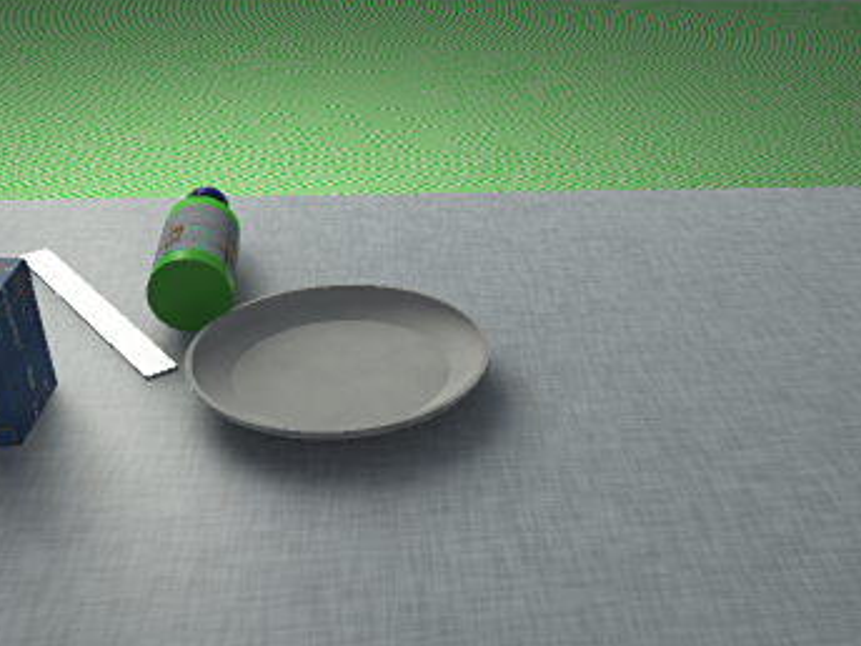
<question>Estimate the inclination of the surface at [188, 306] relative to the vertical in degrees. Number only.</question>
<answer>0</answer>
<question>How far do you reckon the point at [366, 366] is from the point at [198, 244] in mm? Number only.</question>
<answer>135</answer>
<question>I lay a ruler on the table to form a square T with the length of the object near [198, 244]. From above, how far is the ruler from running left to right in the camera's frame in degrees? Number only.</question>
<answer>6</answer>
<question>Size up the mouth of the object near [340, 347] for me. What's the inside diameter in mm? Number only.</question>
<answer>162</answer>
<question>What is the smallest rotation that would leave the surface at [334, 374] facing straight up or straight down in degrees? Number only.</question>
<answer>0</answer>
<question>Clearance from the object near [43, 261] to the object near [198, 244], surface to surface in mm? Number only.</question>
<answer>13</answer>
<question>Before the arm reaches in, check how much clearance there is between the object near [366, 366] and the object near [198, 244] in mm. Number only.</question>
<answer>7</answer>
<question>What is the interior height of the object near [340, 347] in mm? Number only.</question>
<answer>15</answer>
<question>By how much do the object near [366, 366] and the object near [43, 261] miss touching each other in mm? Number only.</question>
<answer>17</answer>
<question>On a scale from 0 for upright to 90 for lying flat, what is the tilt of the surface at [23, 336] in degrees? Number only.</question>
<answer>0</answer>
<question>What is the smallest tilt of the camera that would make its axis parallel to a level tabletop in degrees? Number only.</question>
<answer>28</answer>
